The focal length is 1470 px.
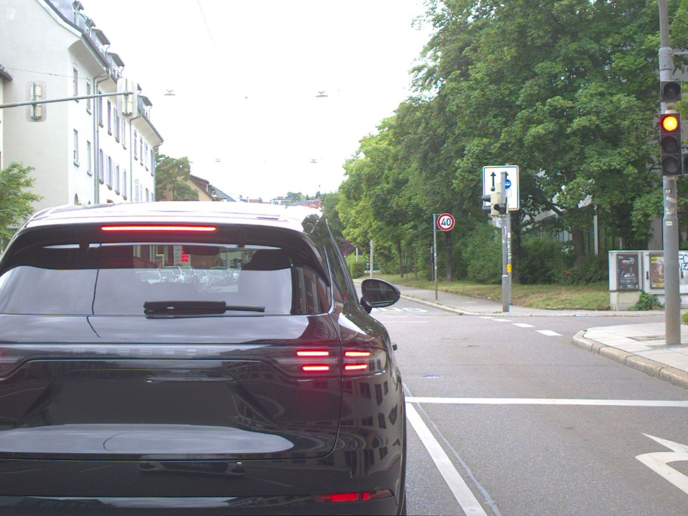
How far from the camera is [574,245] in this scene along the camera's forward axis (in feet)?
205

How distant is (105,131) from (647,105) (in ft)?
135

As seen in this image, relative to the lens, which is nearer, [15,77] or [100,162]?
[15,77]

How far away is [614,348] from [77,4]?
5446cm

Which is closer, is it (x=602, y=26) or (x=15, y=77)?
(x=602, y=26)

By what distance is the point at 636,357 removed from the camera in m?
18.5

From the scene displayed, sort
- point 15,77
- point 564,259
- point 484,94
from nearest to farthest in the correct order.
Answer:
1. point 484,94
2. point 564,259
3. point 15,77

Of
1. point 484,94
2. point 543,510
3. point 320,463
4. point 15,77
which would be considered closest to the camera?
point 320,463

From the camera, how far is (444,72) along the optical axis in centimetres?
5295

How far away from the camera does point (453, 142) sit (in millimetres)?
56459

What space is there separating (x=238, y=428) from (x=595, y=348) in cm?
1624

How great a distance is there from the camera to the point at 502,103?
146 ft

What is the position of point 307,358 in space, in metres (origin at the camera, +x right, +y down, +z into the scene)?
(-0.13, 0.36, 5.37)

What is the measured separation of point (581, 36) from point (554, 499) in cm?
3502

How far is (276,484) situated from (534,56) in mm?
39661

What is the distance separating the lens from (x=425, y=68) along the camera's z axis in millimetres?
52744

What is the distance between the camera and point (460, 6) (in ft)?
153

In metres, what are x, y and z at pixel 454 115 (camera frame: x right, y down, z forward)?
(4.03, -5.17, 53.76)

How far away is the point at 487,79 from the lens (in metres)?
44.7

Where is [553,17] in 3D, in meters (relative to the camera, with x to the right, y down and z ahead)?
(5.97, -6.82, 42.17)

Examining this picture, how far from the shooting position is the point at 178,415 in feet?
17.3

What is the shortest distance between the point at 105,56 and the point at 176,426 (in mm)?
69089

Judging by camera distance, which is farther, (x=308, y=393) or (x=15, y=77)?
(x=15, y=77)
